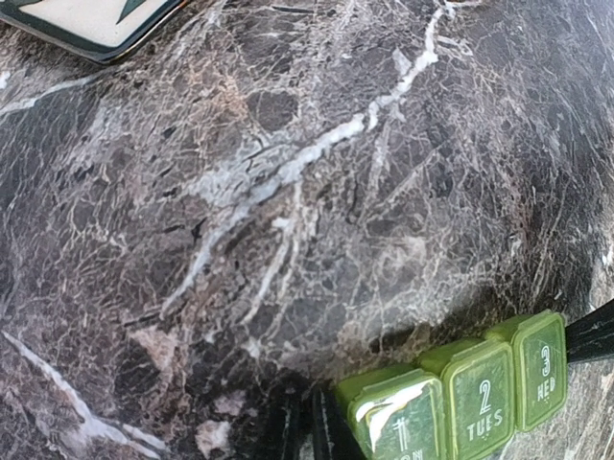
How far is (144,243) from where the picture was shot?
9.3cm

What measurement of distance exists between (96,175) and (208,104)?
0.044m

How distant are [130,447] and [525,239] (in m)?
0.173

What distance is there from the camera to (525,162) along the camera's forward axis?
0.126 m

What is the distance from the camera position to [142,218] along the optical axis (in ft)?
0.309

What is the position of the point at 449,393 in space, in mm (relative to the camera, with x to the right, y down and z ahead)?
(43, 46, 80)

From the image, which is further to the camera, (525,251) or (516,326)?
(525,251)

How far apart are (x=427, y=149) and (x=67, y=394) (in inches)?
6.12

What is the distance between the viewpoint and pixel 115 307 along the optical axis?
0.089 meters

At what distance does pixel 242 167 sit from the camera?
0.102m

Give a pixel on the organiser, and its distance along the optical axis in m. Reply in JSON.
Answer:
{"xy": [460, 393], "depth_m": 0.080}

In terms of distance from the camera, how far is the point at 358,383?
0.090 m

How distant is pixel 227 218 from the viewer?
9.9 centimetres

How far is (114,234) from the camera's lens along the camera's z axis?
0.092 m

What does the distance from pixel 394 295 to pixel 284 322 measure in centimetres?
3.8

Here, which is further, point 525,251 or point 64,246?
point 525,251

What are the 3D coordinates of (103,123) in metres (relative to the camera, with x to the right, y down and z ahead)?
(-0.067, -0.037, 0.095)
